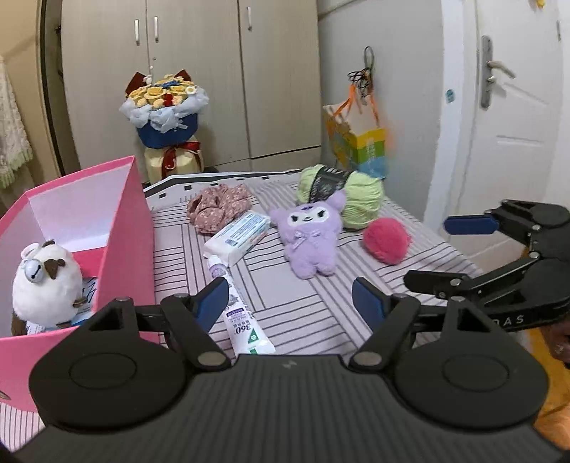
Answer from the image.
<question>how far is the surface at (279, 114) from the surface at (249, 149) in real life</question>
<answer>20.0 cm</answer>
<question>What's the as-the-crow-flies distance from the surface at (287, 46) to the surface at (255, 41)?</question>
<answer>14.2 cm</answer>
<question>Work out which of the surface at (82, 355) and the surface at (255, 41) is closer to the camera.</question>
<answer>the surface at (82, 355)</answer>
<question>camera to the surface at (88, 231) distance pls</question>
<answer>32.9 cm</answer>
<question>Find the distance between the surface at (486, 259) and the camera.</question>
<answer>97.9 cm</answer>
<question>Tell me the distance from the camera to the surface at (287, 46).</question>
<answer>93.7 cm</answer>
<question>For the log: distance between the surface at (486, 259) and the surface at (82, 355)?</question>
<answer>136.1 cm</answer>
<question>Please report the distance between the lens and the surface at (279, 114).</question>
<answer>107.5 cm</answer>
